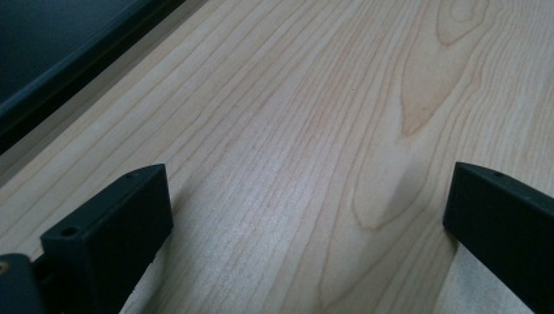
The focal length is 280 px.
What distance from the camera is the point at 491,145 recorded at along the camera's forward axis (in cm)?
11.9

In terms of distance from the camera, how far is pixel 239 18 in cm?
15.2

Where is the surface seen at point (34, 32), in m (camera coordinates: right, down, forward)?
(-0.115, -0.059, 0.133)

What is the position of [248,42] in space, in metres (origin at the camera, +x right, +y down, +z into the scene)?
(-0.014, -0.058, 0.144)

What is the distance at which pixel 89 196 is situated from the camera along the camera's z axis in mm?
108

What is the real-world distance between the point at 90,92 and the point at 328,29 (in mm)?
120

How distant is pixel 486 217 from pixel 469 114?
7.0cm

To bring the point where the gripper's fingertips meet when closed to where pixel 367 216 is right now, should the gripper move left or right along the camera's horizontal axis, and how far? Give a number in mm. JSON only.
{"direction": "right", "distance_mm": 24}

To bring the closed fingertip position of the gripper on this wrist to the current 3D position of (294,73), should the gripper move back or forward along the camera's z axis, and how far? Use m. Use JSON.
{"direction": "forward", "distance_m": 0.022}

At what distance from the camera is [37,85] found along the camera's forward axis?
0.351ft

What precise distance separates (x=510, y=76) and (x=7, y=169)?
22.6cm

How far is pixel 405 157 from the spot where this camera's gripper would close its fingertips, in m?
0.044

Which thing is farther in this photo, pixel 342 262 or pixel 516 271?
pixel 342 262

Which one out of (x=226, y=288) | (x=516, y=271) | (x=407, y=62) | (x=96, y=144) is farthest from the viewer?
(x=407, y=62)

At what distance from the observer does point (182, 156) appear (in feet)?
0.380

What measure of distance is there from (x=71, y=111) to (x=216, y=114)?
0.212ft

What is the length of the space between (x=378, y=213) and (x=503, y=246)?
41 mm

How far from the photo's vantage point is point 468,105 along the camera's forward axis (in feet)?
0.420

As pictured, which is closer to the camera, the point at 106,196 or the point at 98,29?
the point at 106,196

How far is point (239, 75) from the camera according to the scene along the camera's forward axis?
135 millimetres

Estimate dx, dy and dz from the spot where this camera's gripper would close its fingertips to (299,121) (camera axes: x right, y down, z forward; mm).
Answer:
(0, -23, 10)

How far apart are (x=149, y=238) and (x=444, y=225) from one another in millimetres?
100

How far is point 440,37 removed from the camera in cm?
14.7

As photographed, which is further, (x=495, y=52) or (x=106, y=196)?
(x=495, y=52)

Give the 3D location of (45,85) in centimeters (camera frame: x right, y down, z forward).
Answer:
(-8.9, -2.8, 10.8)

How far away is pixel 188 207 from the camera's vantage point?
10.7cm

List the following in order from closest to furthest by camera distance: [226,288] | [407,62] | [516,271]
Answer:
[516,271]
[226,288]
[407,62]
